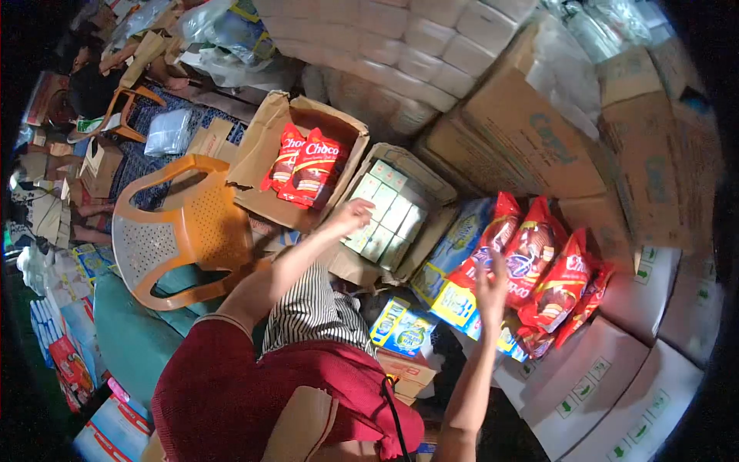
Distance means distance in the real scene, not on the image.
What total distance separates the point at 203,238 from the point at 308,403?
95.8 cm

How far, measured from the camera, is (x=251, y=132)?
637 mm

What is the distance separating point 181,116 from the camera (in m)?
1.01

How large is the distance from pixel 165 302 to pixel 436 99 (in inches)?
43.12

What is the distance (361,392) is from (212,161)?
2.745ft

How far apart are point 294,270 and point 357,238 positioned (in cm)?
50.5

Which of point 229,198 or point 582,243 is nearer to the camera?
point 582,243

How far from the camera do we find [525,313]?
46.3cm

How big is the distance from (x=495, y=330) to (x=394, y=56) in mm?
601

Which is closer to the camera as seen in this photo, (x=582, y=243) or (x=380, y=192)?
(x=582, y=243)

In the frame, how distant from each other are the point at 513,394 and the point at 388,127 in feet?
3.85

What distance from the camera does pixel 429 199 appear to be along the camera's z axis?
0.94 metres

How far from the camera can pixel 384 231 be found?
910 millimetres

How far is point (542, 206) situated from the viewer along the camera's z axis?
47.4 centimetres

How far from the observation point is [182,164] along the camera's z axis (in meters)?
0.65

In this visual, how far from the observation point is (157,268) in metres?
0.66

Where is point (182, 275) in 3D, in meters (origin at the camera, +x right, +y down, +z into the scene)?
(-0.780, 0.180, 0.749)

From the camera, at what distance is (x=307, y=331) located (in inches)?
17.20

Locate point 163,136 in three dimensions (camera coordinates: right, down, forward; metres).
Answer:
(-1.235, -0.573, 0.920)

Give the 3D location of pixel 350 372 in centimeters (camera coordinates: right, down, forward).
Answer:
(-2.4, 17.6, 25.9)
